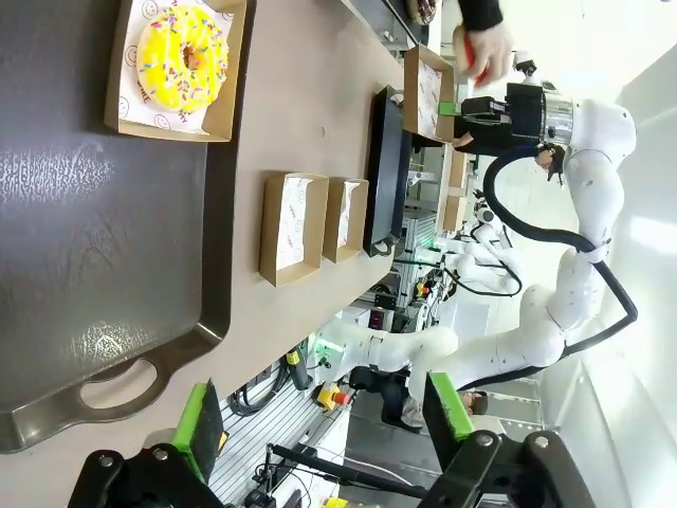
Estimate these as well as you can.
Prompt: I need the actual distance from pixel (286, 322) to pixel (643, 324), not the on-screen one.
Response: 331 cm

Prompt: Given pixel (643, 324) and pixel (46, 143), return the one closer to the camera.
Response: pixel (46, 143)

Prompt: From the viewpoint of this shot, is pixel (628, 57) under 700 cm away?
Response: yes

Prompt: Pixel (70, 130) — depth?
Response: 22 cm

Prompt: Can you tell if pixel (286, 322) is closer to the camera than pixel (600, 56)?
Response: yes

Prompt: What depth would a depth sensor at the camera report for pixel (388, 157)?
Response: 93 cm

